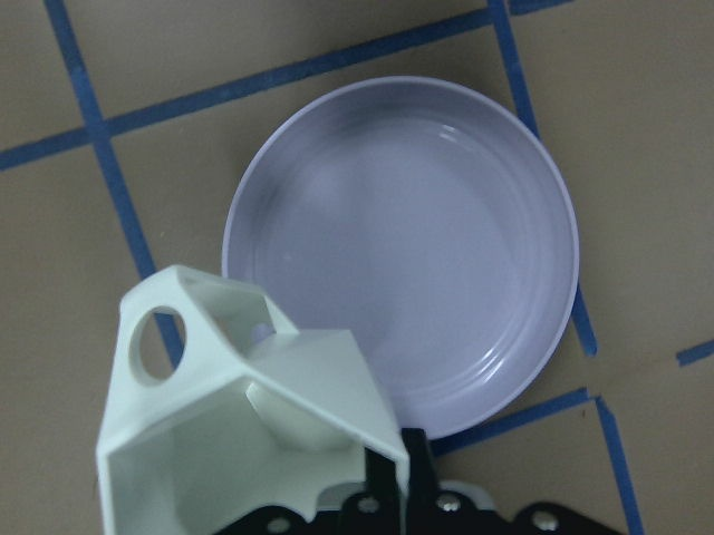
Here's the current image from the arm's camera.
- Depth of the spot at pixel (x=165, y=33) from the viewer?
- 28.9cm.
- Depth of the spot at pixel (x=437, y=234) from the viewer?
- 31.9cm.
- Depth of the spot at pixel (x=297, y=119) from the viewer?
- 29.0cm.
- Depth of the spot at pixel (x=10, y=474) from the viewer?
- 30.2cm.
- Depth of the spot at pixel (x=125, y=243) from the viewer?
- 29.7cm.
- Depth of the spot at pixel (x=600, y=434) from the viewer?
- 35.0cm.
